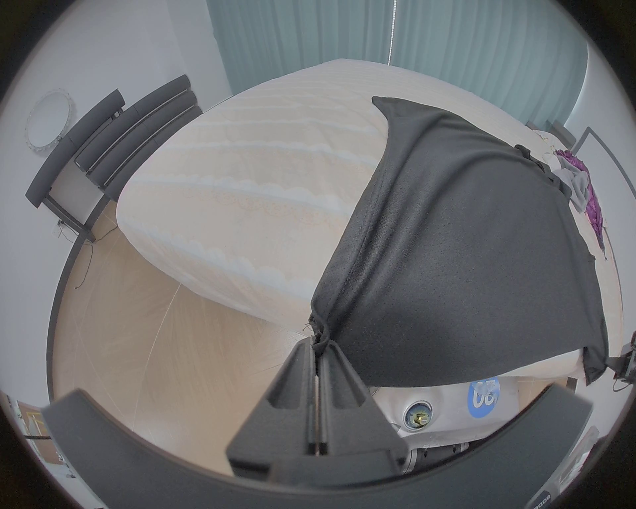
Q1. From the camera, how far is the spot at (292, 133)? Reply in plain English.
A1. The distance between the lens and the spot at (292, 133) is 0.200 m.

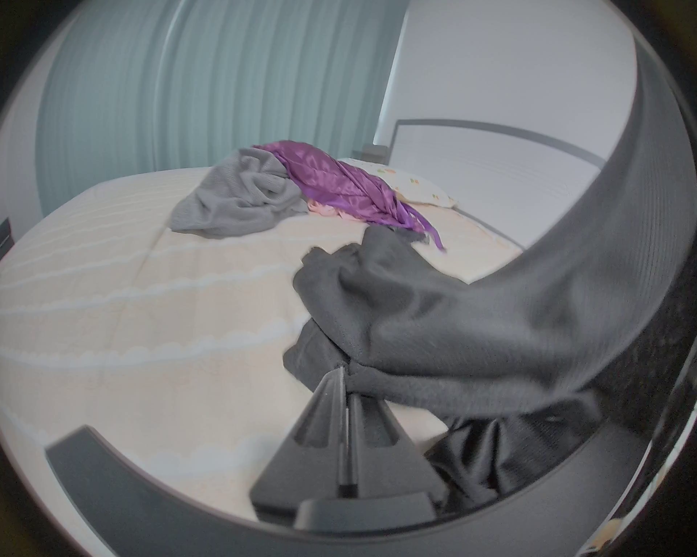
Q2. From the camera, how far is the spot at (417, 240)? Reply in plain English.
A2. The distance between the lens and the spot at (417, 240) is 0.353 m.

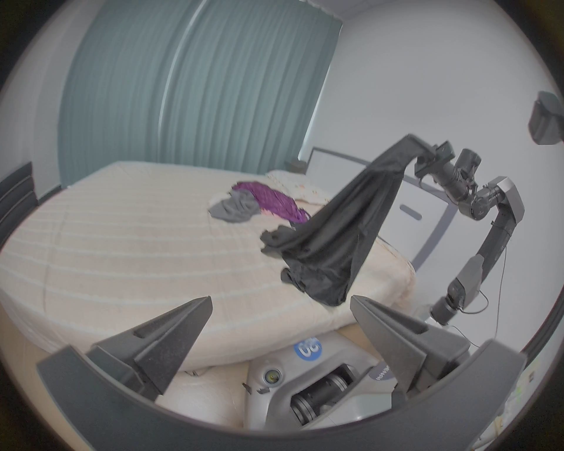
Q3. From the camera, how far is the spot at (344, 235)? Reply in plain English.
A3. The distance between the lens and the spot at (344, 235) is 0.375 m.

